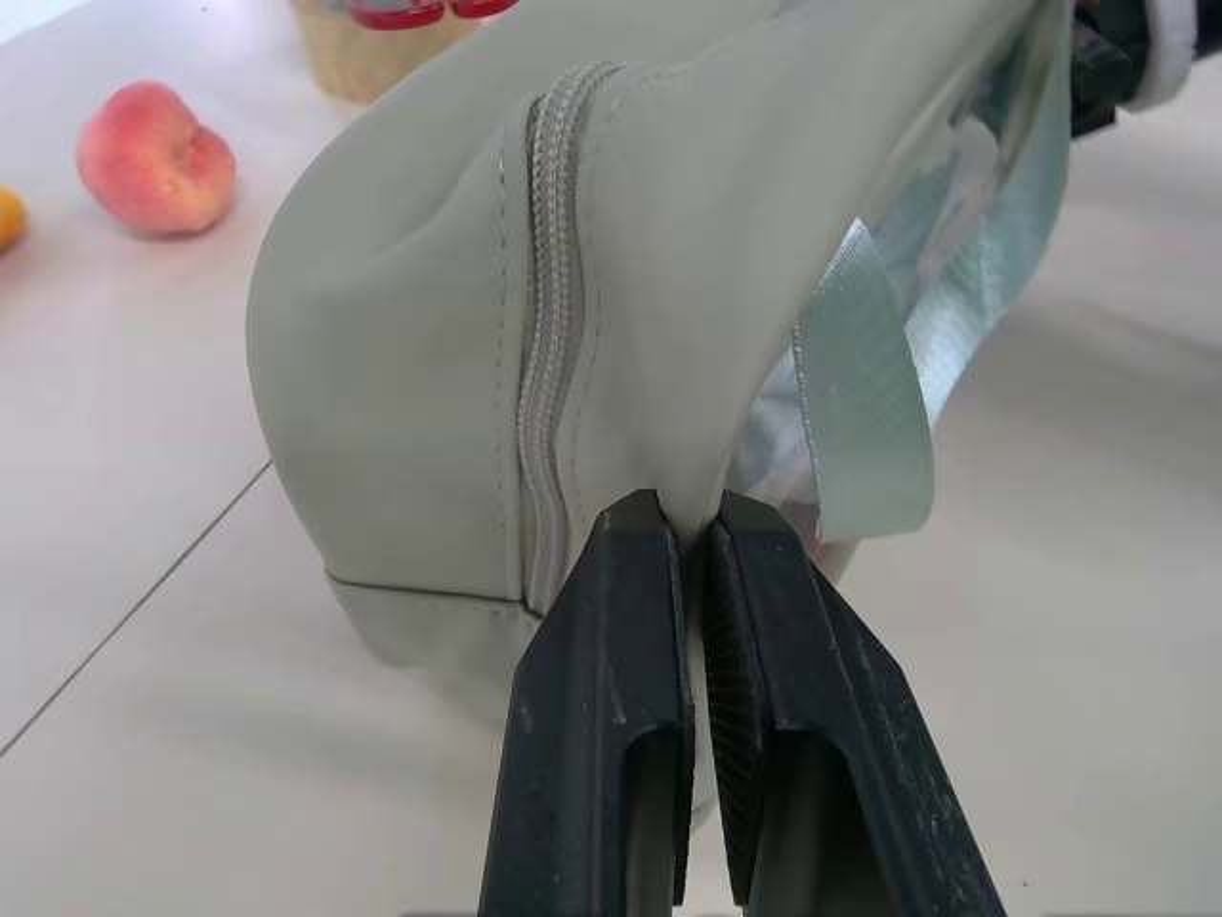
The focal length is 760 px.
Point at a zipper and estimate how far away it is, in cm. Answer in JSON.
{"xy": [562, 113], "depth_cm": 9.6}
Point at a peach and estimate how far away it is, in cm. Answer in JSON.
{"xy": [155, 167], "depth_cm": 30.9}
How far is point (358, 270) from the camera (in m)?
0.12
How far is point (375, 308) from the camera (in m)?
0.11
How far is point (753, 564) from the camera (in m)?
0.07
